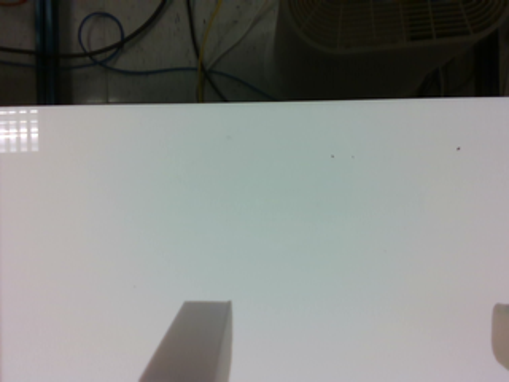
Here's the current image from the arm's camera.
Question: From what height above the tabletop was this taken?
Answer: 33.2 cm.

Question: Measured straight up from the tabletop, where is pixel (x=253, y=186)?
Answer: 0.0 cm.

